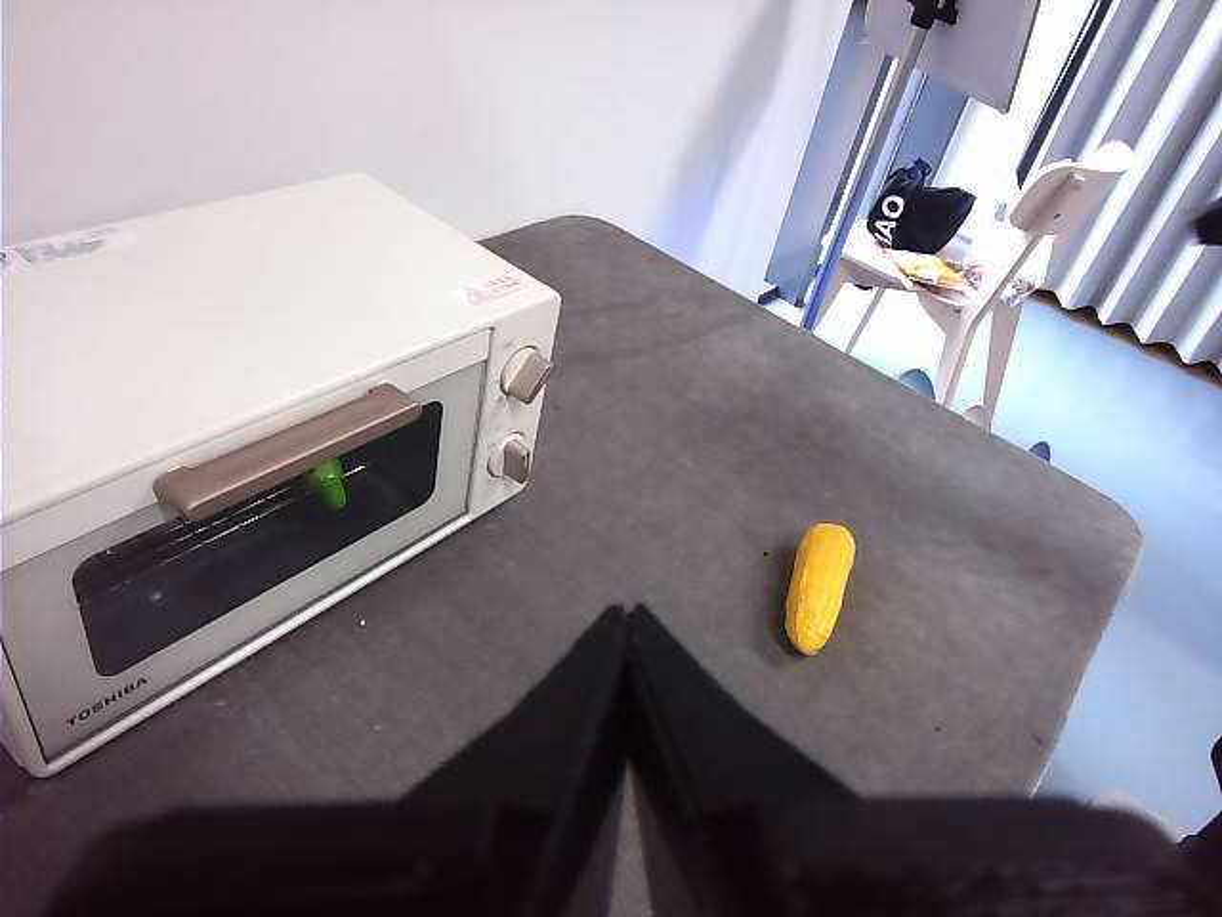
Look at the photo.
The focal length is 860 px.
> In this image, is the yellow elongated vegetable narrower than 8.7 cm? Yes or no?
Yes.
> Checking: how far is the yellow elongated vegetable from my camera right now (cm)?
65.8
